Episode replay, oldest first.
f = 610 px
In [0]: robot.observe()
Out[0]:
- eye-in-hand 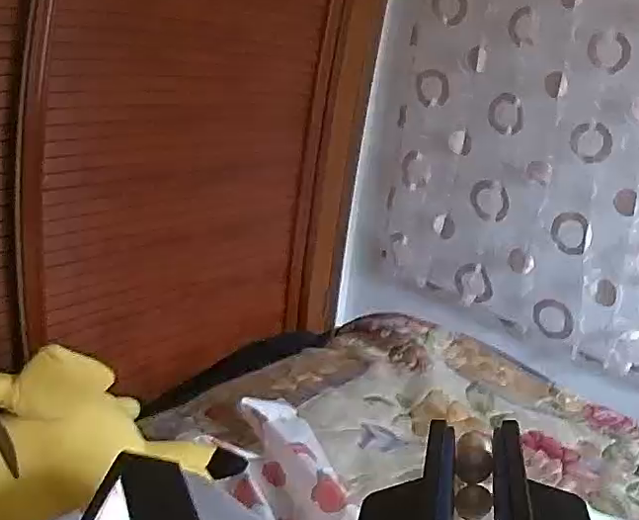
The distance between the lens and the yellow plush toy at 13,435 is 0.75 m.
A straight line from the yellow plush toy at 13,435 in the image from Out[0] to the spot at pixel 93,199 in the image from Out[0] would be 0.42 m long.
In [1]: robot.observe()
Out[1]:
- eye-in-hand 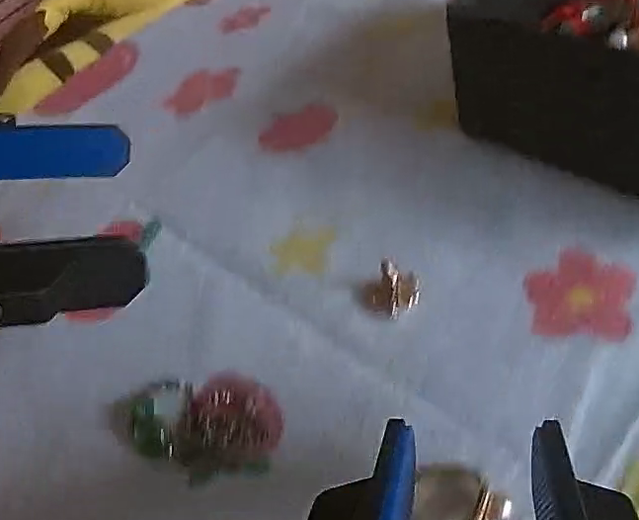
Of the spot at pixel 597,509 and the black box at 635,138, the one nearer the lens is the spot at pixel 597,509.
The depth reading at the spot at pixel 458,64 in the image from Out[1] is 0.20 m.
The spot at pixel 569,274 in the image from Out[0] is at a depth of 1.99 m.
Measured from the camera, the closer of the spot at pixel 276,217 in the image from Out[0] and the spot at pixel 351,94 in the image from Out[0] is the spot at pixel 276,217 in the image from Out[0].
